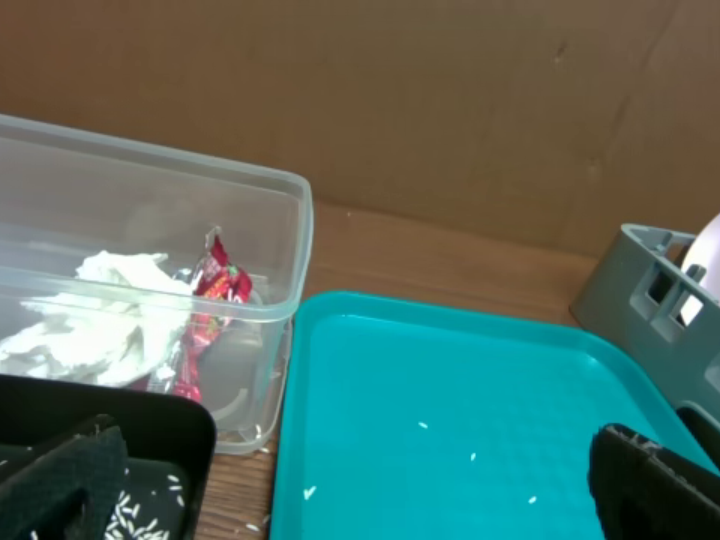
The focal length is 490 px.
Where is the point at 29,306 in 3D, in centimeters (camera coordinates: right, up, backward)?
(-17.6, -2.0, -25.7)

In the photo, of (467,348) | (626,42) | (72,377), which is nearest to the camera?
(72,377)

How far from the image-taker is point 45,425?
0.245m

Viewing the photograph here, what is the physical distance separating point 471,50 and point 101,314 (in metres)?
0.454

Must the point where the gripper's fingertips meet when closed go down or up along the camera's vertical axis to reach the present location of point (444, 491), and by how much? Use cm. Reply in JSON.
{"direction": "down", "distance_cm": 9.7}

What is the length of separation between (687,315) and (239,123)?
0.494 metres

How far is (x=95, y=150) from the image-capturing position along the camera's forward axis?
35.9 cm

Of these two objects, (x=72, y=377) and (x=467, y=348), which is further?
(x=467, y=348)

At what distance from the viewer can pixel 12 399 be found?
0.781 ft

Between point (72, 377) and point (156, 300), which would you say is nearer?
point (156, 300)

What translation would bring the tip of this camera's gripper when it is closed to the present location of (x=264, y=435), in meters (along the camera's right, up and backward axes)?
(-0.055, -0.063, -0.191)

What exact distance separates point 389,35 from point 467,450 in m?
0.424

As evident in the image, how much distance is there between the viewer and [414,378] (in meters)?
0.366

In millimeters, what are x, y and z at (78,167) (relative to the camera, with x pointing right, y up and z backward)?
(-213, 78, -367)

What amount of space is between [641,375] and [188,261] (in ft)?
1.296

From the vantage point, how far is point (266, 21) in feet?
1.695

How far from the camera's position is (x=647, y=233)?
484 millimetres

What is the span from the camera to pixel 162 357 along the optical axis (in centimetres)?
27.1

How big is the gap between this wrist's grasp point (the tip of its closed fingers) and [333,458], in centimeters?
21.0

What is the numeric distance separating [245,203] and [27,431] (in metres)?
0.208

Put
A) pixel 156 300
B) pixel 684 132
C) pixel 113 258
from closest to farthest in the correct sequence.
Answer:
1. pixel 156 300
2. pixel 113 258
3. pixel 684 132

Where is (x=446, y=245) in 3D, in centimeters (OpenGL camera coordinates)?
(10.4, 3.0, -58.9)

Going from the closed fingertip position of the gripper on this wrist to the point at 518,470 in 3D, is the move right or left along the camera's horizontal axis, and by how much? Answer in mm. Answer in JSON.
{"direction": "right", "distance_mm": 103}

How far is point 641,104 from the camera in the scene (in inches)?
21.96

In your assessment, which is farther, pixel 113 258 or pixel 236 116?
pixel 236 116

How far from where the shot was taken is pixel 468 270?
1.788ft

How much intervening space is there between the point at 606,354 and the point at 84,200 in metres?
0.460
